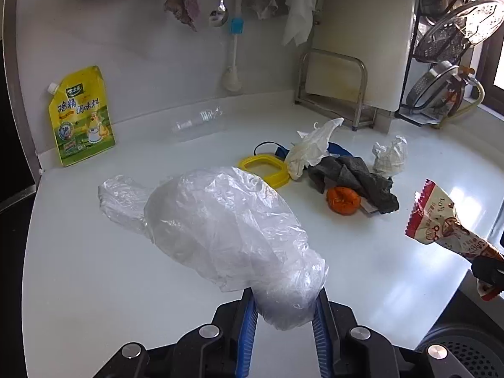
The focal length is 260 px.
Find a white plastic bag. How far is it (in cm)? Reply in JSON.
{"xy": [218, 221], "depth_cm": 9.7}
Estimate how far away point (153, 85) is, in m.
0.434
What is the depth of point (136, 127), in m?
0.453
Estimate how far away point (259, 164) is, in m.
0.385
